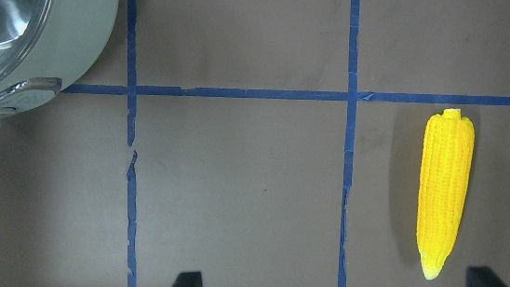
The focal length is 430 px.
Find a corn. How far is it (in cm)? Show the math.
Pixel: (448, 152)
Endpoints: (433, 277), (452, 109)
Span in the image = √((452 - 433)² + (277 - 109)²) = 169 px
Actual span ≈ 18.5 cm
Depth = focal length × actual span / span in the image = 430 × 18.5 / 169 = 47.1 cm
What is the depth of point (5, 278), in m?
0.502
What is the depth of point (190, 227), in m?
0.496
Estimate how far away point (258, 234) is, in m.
0.497
